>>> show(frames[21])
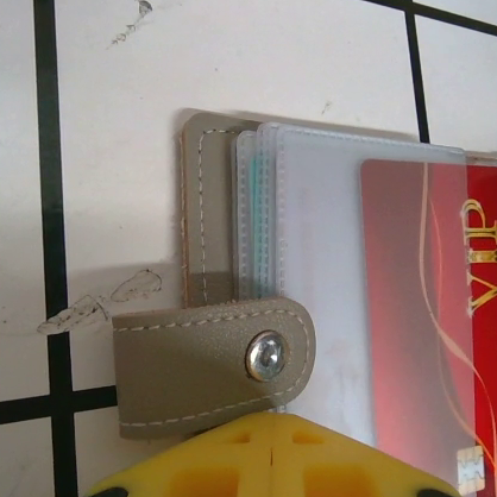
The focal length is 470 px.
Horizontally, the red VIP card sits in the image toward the right.
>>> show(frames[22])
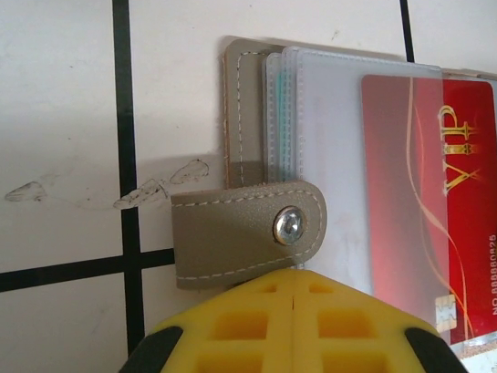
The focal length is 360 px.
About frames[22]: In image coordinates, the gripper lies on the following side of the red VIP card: left.
